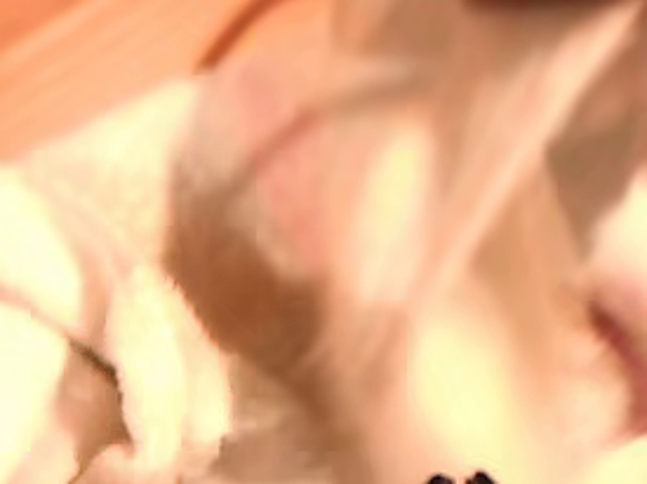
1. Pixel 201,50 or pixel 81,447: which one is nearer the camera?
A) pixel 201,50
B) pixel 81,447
B) pixel 81,447
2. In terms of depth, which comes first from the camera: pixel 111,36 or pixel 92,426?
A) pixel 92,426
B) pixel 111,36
A) pixel 92,426
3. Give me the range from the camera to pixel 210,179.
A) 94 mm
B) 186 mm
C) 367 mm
B) 186 mm
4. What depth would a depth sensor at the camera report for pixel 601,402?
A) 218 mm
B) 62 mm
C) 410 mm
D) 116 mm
A) 218 mm
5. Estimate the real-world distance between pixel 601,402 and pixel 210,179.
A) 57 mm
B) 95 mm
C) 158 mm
B) 95 mm
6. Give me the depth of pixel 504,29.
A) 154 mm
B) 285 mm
A) 154 mm
